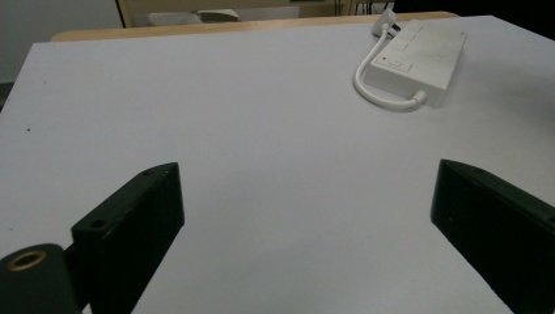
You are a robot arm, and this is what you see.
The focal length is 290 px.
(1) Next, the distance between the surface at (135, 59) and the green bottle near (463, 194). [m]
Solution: no green bottle visible
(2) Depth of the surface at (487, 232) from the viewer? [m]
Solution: 0.077
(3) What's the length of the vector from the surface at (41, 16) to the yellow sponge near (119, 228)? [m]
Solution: can't see any yellow sponge
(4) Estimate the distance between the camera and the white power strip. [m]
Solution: 0.347
